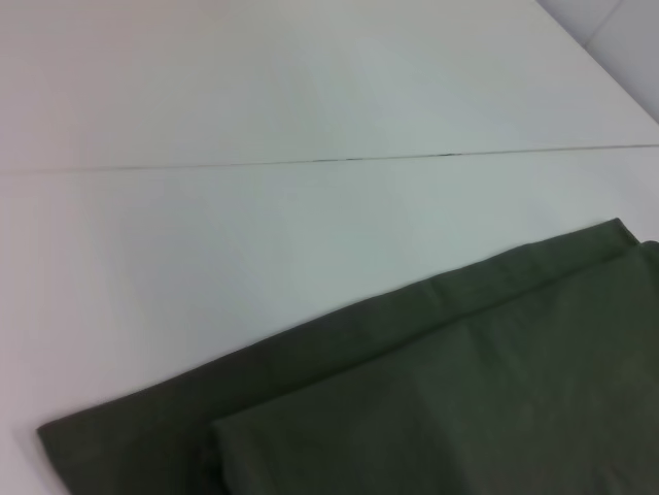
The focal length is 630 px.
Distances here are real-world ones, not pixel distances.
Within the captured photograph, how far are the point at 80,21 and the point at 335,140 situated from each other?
7.54 inches

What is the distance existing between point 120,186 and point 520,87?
1.637 ft

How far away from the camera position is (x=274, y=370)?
312 millimetres

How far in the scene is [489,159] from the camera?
0.556m

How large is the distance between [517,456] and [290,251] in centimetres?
17.1

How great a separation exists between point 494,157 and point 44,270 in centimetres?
39.9

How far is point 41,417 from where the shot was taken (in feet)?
0.830

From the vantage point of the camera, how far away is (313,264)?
0.374 m

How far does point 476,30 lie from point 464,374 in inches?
20.19

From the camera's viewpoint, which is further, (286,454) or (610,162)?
(610,162)

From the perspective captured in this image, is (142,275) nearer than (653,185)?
Yes

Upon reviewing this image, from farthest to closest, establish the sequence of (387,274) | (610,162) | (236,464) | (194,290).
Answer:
(610,162), (387,274), (194,290), (236,464)

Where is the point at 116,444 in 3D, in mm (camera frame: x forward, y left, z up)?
(258, 84, -79)

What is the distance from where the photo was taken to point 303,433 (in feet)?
0.962

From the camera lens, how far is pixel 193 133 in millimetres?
403

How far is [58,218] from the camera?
31.7 centimetres

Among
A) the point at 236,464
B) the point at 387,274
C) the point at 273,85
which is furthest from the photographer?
the point at 273,85

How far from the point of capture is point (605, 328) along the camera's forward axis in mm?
459

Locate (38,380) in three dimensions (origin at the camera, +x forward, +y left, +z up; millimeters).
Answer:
(262, 117, -53)

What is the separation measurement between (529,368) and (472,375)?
1.99 inches

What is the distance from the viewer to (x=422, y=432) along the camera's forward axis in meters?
0.328

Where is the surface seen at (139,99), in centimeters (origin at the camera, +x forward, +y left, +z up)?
(40.2, 11.6, 9.6)

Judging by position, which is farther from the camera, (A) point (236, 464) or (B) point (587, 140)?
(B) point (587, 140)
